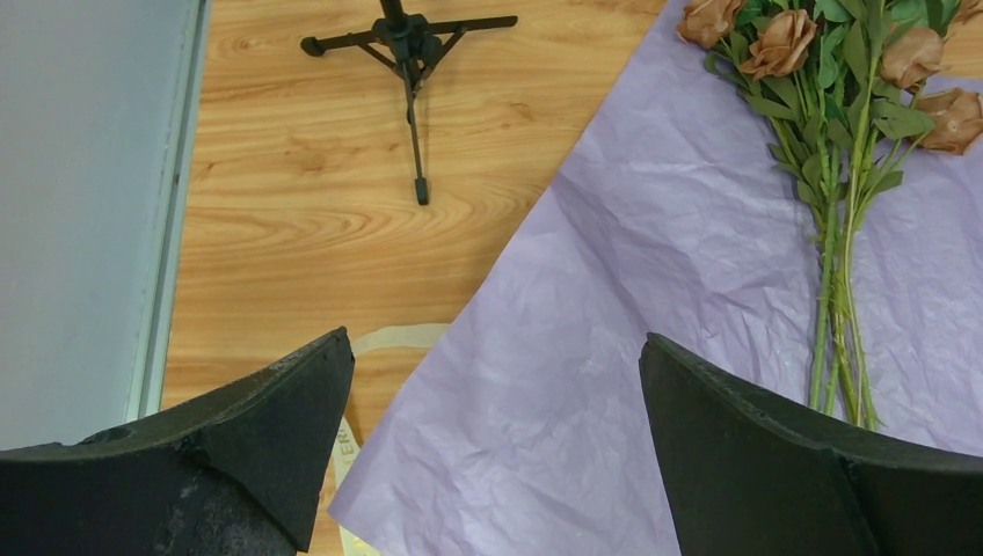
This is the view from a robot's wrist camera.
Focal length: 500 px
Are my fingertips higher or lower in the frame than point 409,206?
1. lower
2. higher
1
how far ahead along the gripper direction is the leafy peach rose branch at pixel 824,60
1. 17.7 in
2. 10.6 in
2
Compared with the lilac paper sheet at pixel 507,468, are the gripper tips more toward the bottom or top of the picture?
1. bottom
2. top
2
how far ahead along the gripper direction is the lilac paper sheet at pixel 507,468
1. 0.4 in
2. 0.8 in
2
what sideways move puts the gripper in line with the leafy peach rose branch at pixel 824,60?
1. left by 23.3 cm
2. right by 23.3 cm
2
